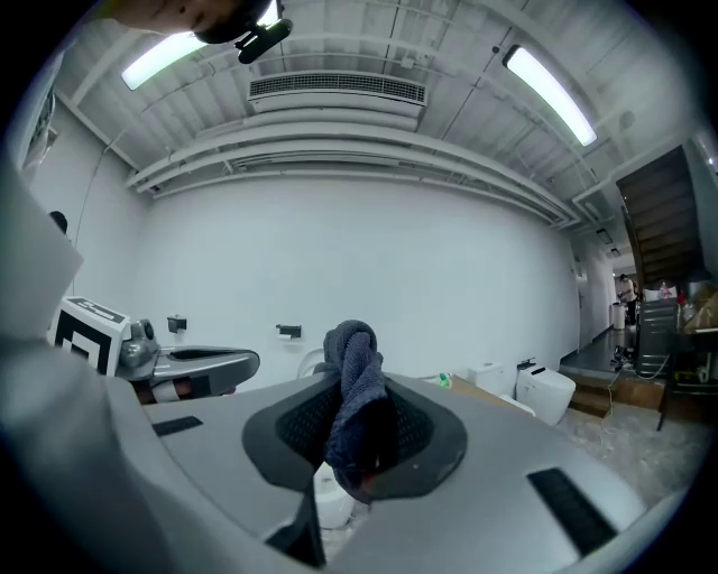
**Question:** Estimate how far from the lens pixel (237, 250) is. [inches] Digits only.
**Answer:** 49.2

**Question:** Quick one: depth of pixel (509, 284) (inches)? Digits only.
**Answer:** 59.8

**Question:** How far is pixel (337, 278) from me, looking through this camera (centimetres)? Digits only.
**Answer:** 131.1

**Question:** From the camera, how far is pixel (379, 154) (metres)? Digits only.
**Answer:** 1.196

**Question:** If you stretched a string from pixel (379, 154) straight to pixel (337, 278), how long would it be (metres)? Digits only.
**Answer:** 1.107

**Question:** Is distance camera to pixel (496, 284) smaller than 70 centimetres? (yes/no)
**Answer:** no

